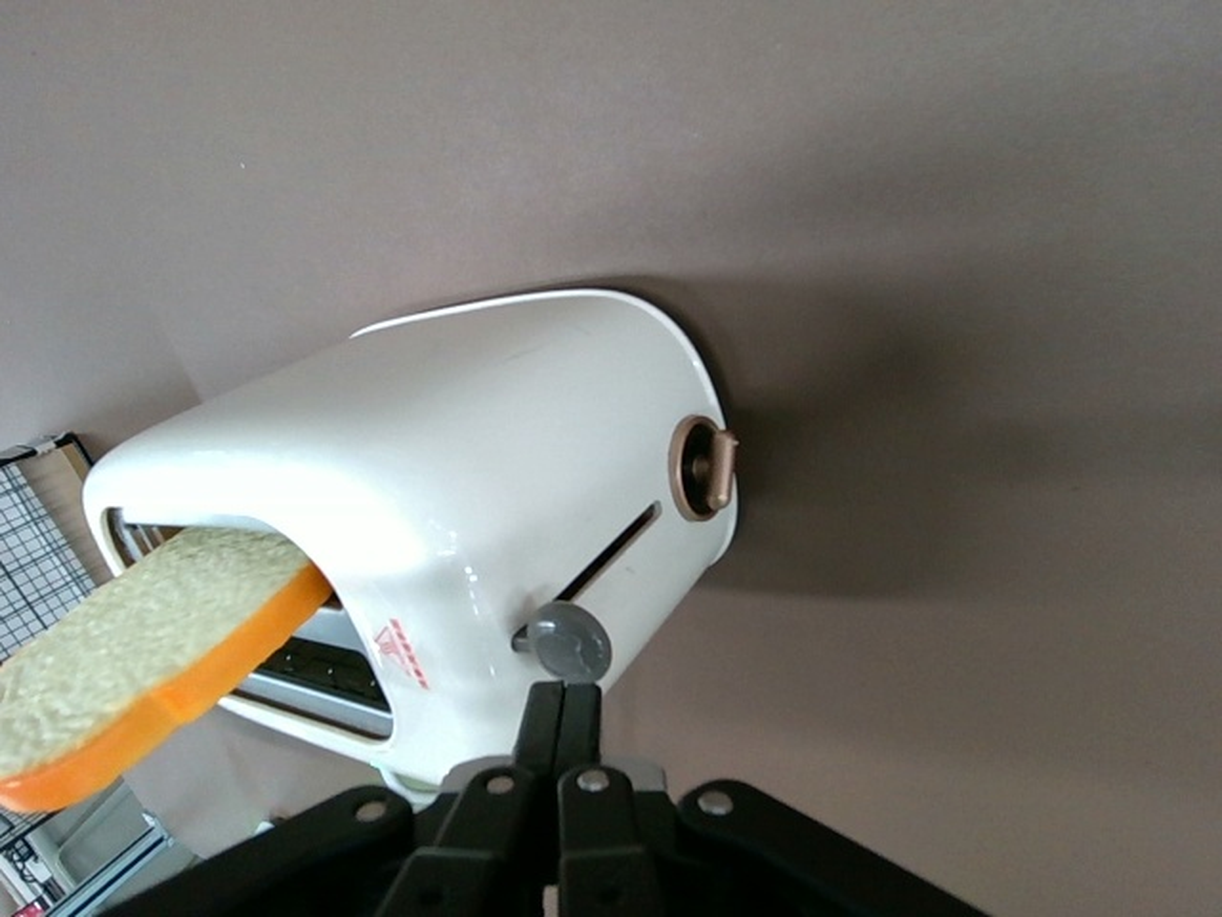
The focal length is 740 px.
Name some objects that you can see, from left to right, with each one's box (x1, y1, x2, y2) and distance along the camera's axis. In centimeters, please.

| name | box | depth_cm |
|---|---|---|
| bread slice | [0, 527, 330, 812] | 22.1 |
| white toaster | [84, 290, 737, 785] | 19.8 |

